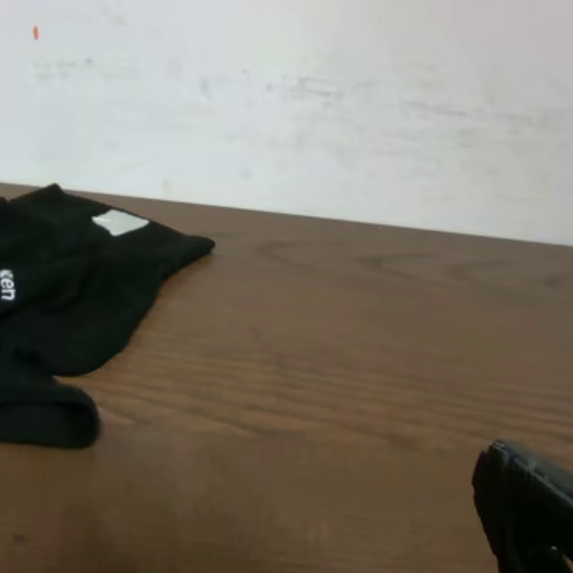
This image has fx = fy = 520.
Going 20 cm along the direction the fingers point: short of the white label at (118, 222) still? Yes.
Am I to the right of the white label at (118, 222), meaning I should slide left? Yes.
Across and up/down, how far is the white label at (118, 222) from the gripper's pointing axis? Left: 11.3 cm and down: 9.4 cm.
